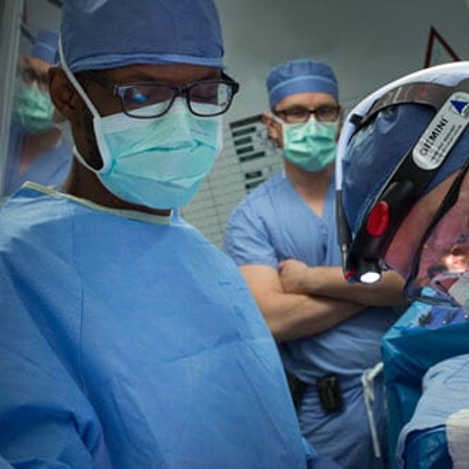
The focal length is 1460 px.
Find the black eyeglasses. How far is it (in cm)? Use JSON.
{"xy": [168, 94], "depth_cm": 143.0}
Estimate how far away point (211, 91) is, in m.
1.464
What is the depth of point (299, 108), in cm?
210.5
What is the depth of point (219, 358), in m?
1.436
